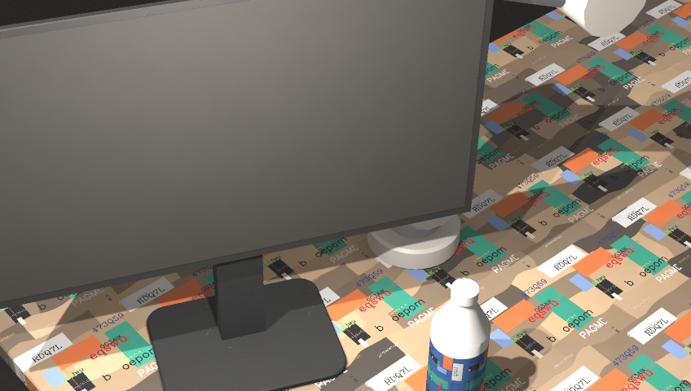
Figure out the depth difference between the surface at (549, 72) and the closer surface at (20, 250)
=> 65cm
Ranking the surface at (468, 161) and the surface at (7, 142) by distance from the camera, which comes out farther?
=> The surface at (468, 161)
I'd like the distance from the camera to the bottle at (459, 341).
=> 131cm
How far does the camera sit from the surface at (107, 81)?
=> 118cm
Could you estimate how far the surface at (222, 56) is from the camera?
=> 120cm
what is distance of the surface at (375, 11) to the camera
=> 122cm
